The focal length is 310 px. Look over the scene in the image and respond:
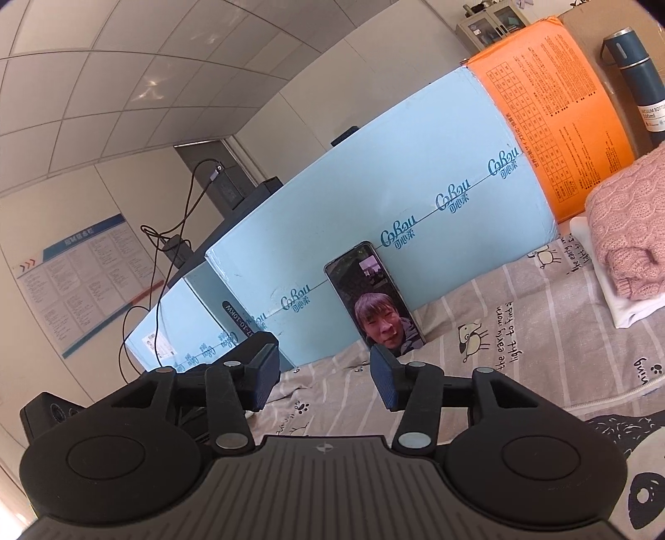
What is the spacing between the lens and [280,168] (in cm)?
430.5

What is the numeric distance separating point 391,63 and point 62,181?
12.823ft

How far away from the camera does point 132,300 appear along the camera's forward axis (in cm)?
219.3

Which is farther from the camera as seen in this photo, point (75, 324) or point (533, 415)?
point (75, 324)

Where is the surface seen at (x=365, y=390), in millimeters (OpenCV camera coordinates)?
(56, 146, 377)

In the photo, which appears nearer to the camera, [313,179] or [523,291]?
[523,291]

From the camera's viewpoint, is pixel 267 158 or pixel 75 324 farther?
pixel 267 158

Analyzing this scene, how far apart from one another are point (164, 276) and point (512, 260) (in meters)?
2.743

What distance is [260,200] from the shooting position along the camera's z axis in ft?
1.513

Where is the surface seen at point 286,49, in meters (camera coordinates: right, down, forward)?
(-0.408, -2.598, 2.842)

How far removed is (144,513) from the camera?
0.032 m

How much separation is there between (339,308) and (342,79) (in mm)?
4024

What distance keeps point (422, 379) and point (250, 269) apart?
39.8cm

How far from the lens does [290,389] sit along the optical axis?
458 mm

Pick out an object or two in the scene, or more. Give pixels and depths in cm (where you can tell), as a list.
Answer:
- folded pink knit sweater [628,233]
- blue flask [638,79]
- orange box [553,125]: 32.2 cm
- dark patterned cloth [624,440]
- striped cartoon-print sheet [520,332]: 26.2 cm
- folded white garment [610,291]

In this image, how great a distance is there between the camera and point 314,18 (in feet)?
8.048

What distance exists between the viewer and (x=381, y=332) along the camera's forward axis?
40.7 cm

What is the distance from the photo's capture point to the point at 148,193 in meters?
2.757
